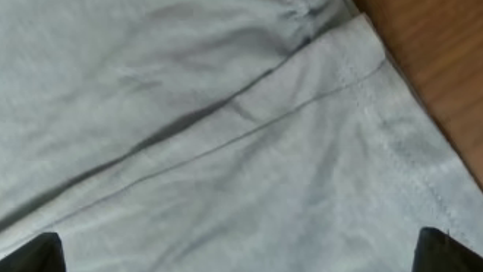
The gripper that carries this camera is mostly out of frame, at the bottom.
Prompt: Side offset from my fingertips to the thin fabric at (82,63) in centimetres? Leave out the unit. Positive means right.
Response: -7.5

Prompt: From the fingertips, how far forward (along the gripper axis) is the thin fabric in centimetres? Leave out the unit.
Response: 14.2

